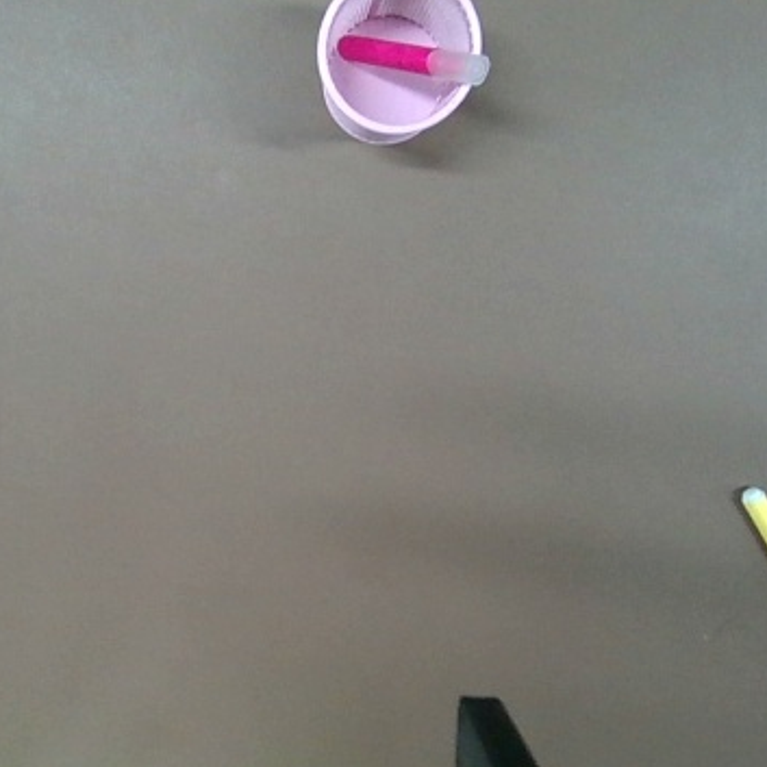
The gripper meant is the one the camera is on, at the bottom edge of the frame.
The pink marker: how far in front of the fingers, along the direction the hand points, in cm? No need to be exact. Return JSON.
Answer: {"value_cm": 31}
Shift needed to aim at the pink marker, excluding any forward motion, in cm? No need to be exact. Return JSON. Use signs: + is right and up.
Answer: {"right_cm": 12, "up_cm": 23}
